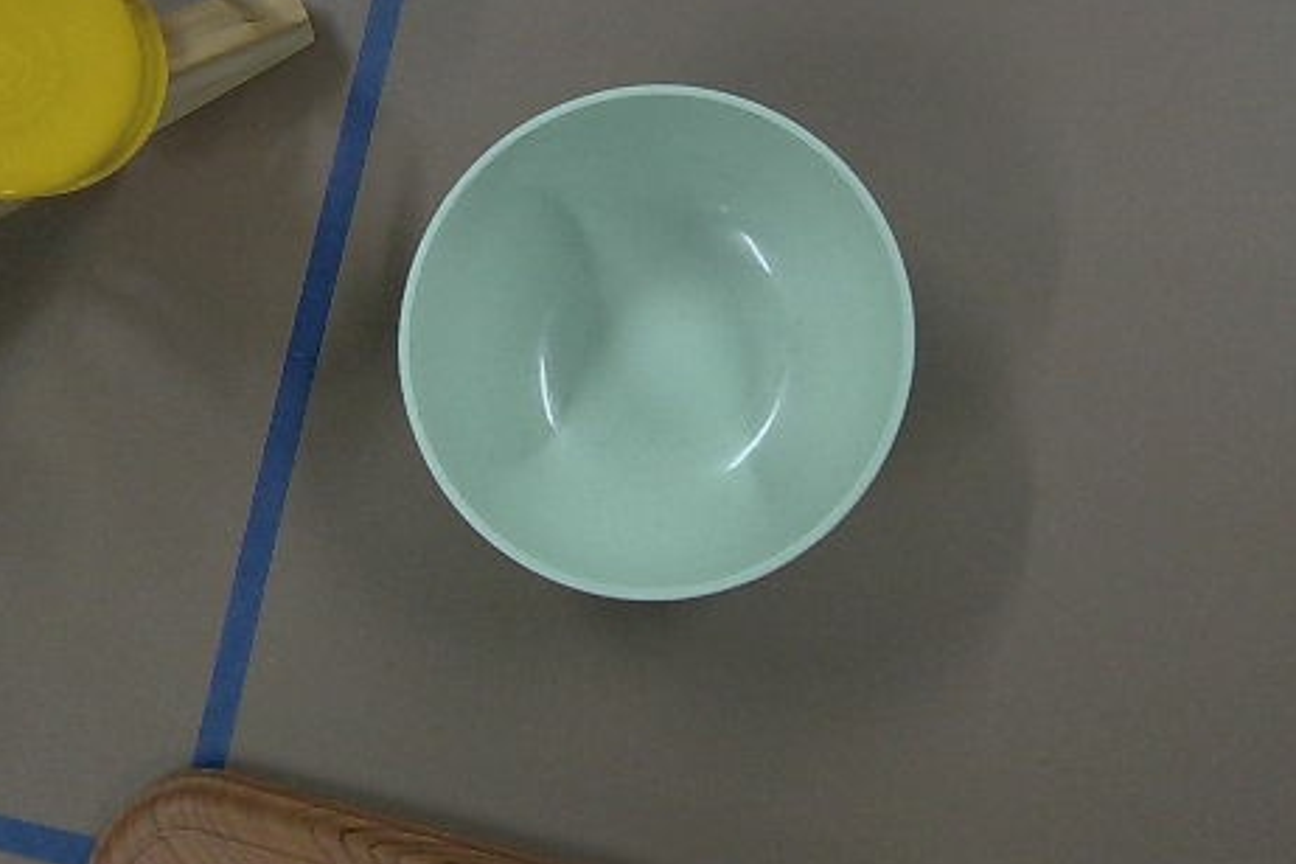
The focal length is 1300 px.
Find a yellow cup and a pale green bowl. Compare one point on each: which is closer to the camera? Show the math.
Yellow cup: pixel (1, 43), depth ≈ 31.6 cm
Pale green bowl: pixel (655, 338), depth ≈ 38.6 cm
Comparison: 31.6 < 38.6
Closer: yellow cup
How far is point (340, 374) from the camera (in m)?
0.398
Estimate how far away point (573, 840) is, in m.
0.372
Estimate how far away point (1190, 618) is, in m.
0.369
